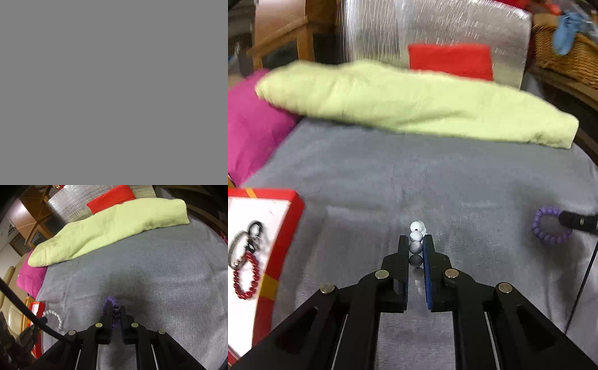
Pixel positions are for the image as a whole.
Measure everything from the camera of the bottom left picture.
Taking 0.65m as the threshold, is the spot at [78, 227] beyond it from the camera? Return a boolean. false
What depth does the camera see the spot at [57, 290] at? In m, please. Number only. 0.290
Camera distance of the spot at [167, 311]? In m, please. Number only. 0.116
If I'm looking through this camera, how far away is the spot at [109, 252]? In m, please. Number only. 0.255
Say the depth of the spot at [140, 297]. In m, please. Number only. 0.148
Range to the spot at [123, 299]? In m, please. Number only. 0.159
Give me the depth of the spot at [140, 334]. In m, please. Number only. 0.061
